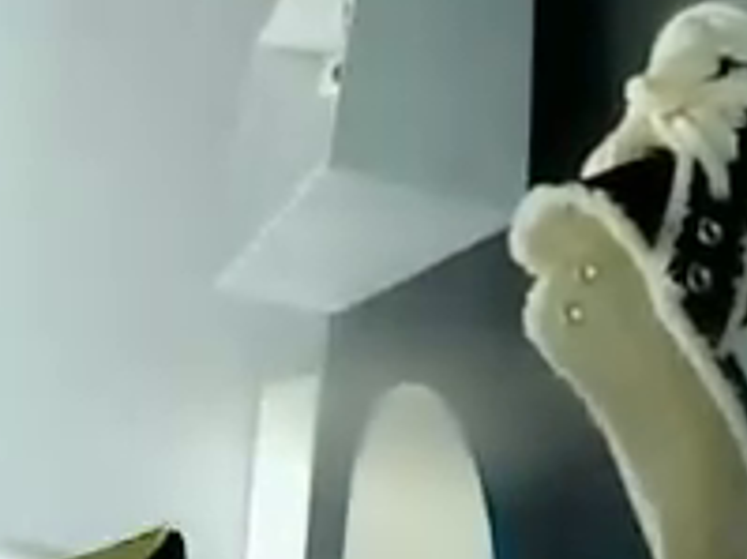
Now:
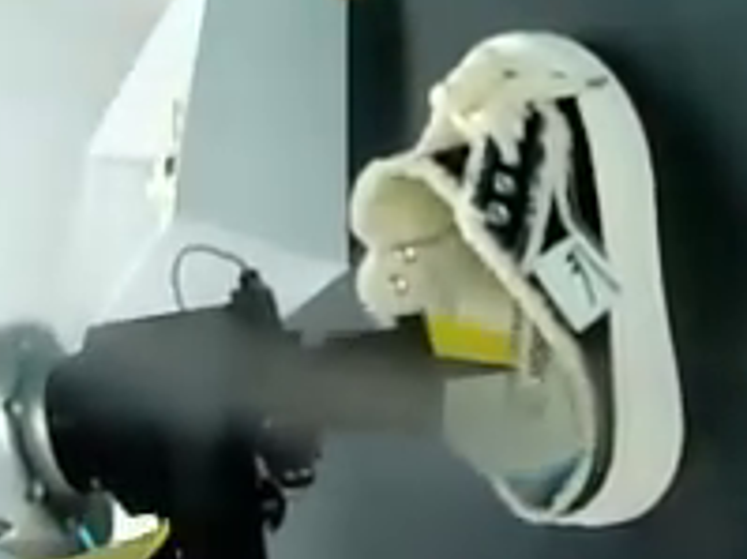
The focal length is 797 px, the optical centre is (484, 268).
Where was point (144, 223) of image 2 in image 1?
[313, 126]
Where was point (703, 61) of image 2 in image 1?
out of view
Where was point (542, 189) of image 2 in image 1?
out of view
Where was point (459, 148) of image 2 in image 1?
[660, 157]
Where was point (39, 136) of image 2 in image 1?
[215, 2]
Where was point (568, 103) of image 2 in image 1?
out of view
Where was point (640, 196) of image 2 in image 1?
out of view
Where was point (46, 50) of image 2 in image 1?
out of view
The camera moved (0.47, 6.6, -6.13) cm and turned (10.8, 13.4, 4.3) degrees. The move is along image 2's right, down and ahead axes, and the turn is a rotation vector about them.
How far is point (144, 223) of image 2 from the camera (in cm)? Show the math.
Match in image 1: (313, 126)
Lens distortion: too large to triangulate
Depth ≈ 87.1 cm
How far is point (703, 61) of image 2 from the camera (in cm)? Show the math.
Match in image 1: out of view, so can't triangulate
Depth ≈ 36.1 cm
